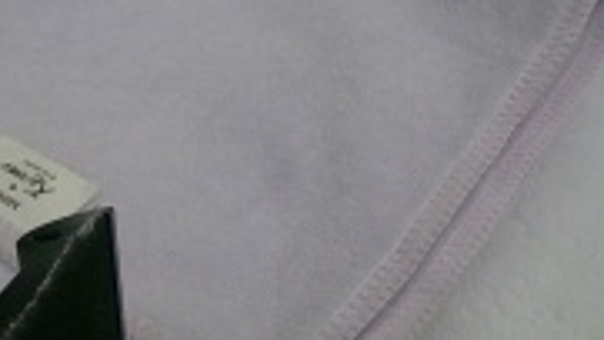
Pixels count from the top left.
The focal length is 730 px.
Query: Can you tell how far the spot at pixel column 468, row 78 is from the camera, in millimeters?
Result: 182
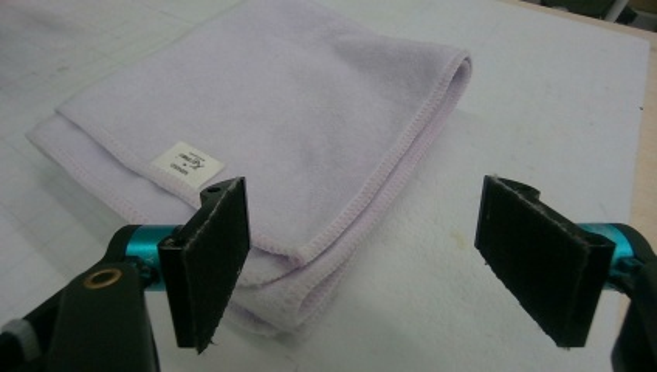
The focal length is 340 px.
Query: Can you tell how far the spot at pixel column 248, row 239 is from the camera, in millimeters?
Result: 97
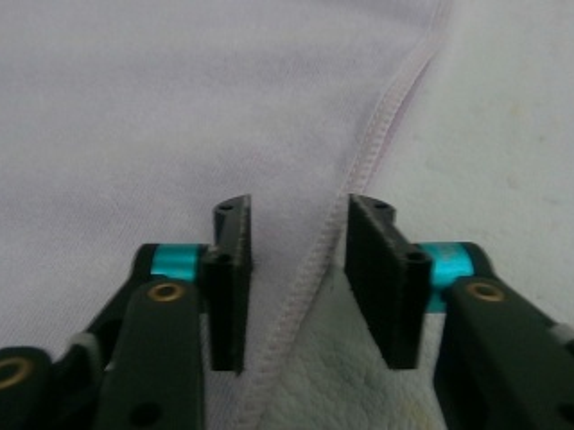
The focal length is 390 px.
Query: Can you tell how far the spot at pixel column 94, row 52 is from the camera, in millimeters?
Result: 156
